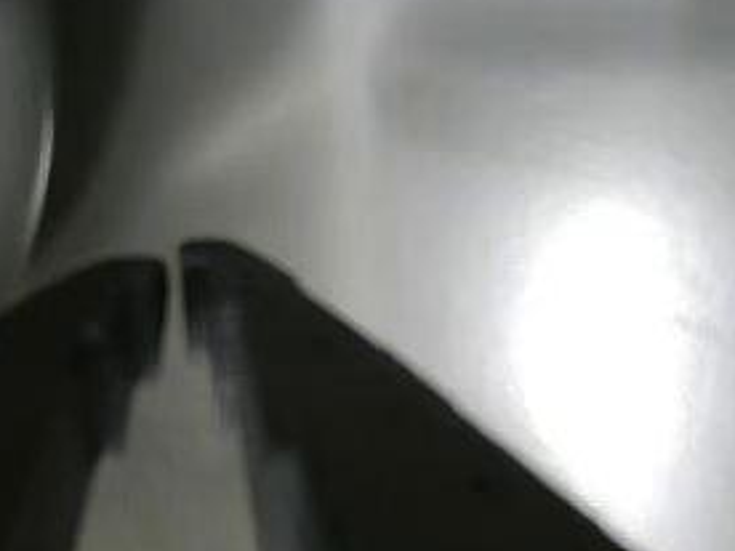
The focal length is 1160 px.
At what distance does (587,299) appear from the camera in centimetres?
14.6

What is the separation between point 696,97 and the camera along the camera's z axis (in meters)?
0.123

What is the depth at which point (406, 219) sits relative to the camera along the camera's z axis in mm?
155

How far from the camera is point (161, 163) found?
17.4cm

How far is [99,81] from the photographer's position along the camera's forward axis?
0.171 meters

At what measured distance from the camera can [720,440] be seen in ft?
0.475

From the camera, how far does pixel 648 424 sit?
0.150m

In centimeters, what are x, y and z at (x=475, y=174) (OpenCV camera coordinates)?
(1.4, -1.3, 14.5)

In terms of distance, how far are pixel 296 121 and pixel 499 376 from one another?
1.77 inches

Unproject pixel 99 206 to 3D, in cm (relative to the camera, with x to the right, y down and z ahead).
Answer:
(-4.4, -1.2, 18.6)

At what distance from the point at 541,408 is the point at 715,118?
53mm

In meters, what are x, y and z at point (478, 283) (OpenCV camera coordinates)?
(0.015, 0.001, 0.154)

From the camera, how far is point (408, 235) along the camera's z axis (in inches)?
6.15

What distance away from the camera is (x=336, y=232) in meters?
0.163

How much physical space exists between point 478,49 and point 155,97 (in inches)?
2.13

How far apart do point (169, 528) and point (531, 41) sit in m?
0.135
